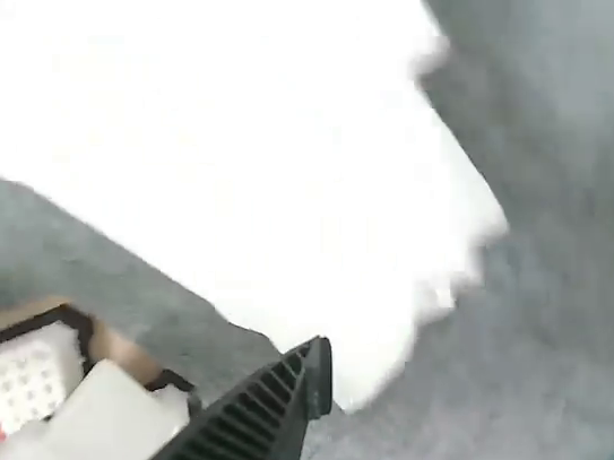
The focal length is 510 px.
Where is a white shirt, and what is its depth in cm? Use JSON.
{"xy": [245, 147], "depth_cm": 18.6}
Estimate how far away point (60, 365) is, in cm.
21.8
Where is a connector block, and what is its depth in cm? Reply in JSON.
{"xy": [65, 417], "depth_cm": 19.6}
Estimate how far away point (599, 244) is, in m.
0.194
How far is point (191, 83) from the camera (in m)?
0.177
